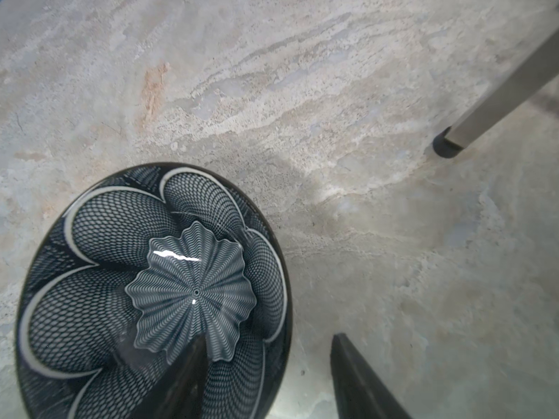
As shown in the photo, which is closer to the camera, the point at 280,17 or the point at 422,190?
the point at 422,190

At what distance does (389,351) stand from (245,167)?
135mm

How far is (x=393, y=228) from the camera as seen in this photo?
14.6 cm

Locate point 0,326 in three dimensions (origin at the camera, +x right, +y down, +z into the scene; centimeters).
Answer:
(-19.3, 7.6, 15.2)

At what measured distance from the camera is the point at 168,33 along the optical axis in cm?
18.9

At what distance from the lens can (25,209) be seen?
168mm

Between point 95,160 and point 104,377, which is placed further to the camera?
point 95,160

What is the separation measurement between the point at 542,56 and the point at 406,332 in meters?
0.13

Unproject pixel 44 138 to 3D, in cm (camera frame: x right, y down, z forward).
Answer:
(-18.8, -5.3, 17.8)

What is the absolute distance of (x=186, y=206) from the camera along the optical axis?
11.9cm

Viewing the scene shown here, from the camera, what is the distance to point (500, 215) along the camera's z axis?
14.3cm

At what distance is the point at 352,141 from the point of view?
159mm

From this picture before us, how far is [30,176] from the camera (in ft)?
0.57

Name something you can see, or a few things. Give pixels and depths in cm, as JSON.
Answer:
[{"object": "black-and-white floral bowl", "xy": [154, 290], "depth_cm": 13.3}]

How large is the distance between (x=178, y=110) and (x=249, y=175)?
75 mm

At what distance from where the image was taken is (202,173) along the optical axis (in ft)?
0.33

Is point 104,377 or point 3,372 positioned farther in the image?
point 3,372

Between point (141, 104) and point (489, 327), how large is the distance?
0.865ft
